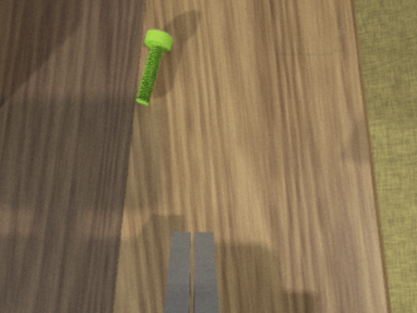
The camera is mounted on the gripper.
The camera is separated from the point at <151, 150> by 16.1 cm.
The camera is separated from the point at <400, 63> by 93.5 cm.
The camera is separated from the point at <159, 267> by 15.5 cm.
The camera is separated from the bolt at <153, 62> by 15.9 cm.
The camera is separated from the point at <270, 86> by 15.9 cm.
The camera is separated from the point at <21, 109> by 16.9 cm.
